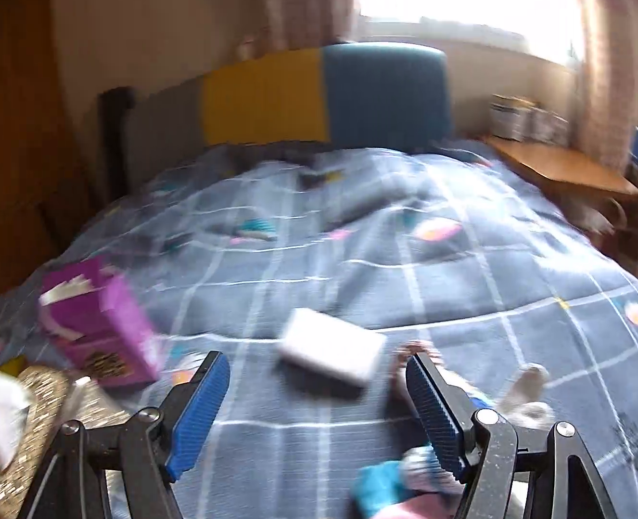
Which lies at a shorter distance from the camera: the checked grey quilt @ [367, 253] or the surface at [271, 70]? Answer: checked grey quilt @ [367, 253]
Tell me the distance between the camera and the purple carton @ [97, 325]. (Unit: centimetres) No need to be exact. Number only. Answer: 22
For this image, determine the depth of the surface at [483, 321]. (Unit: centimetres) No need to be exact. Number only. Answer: 30
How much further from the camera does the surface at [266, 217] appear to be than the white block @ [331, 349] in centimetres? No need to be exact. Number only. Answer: 29
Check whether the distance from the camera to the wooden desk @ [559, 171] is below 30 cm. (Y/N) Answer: N.
